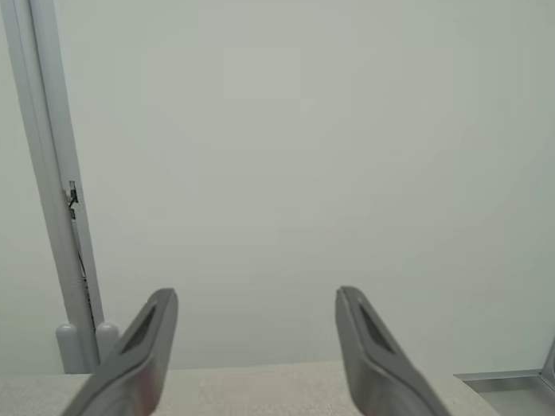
Input: How far are the surface at (6, 111) and the surface at (464, 398) from each other?
[a] 68.8 cm
[b] 33.8 cm
Output: a
Input: Please identify which of the surface at (464, 398) and the surface at (521, 6) is nearest the camera.
[a] the surface at (464, 398)
[b] the surface at (521, 6)
Output: a
Input: What's the depth of the surface at (301, 100) in this frame?
[a] 61.4 cm
[b] 38.6 cm
Output: a
